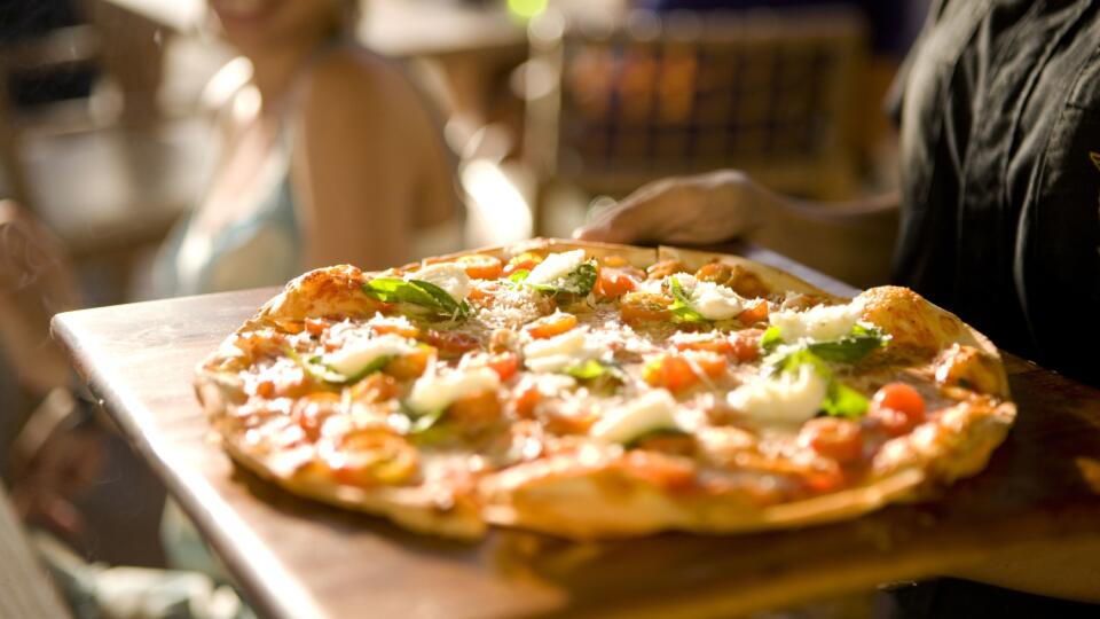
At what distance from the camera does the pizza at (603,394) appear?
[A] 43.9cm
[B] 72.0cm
[B] 72.0cm
